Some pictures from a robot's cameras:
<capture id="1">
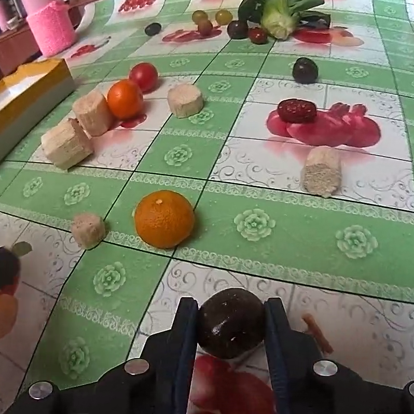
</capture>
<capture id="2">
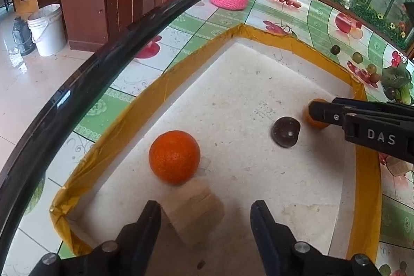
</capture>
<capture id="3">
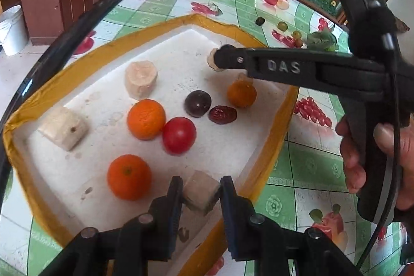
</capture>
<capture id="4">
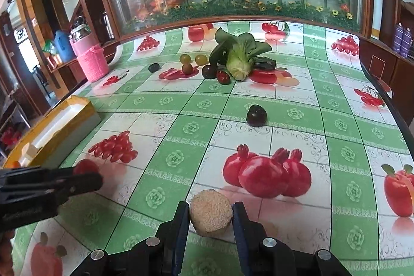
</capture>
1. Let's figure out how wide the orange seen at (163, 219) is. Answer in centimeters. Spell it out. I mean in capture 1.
three centimetres
